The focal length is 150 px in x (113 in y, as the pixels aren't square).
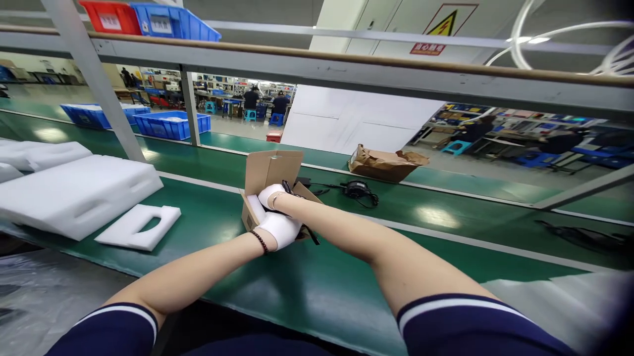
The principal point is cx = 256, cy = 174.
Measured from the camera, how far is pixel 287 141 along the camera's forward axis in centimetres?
198.7

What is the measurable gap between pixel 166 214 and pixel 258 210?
0.289 metres

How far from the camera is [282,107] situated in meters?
4.598

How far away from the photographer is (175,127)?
1.050m

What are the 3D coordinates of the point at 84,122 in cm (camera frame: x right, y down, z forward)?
(-129.7, -52.5, 116.0)

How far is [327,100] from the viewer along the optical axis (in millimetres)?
1566

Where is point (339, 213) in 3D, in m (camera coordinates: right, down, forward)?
(0.144, 0.086, 0.264)

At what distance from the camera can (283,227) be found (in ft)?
0.979

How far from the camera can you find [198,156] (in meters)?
1.112

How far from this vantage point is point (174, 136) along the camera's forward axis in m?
1.112

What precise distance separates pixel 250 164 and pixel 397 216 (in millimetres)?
696

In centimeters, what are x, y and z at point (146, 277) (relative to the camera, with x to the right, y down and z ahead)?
(-16.6, 20.7, 23.3)

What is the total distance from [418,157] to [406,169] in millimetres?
174

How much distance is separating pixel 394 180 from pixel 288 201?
3.035 feet

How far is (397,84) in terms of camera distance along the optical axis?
13.03 inches

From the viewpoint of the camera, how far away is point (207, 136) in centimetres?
148.2
